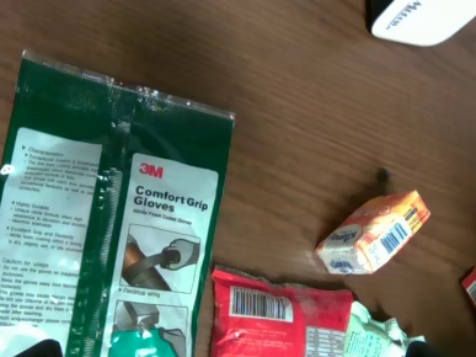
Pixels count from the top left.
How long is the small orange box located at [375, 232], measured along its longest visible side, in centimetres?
Around 8.7 cm.
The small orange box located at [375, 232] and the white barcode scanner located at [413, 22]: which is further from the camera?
The white barcode scanner.
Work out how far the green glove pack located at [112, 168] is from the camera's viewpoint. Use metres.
Around 0.254 m.
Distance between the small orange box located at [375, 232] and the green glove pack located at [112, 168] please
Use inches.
Around 7.2 in.
